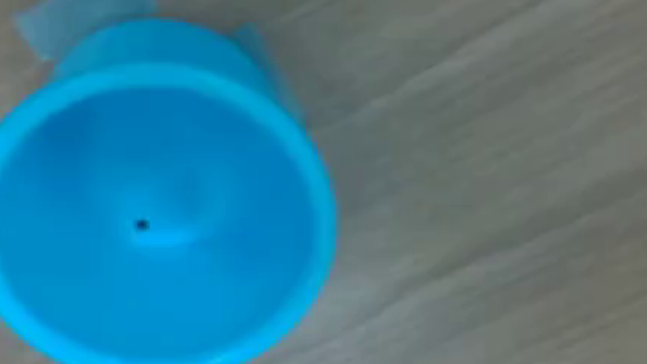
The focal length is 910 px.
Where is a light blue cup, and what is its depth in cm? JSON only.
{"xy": [152, 208], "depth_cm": 32.2}
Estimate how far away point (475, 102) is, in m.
0.322
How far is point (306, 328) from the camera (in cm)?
35.5
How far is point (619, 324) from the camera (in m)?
0.366
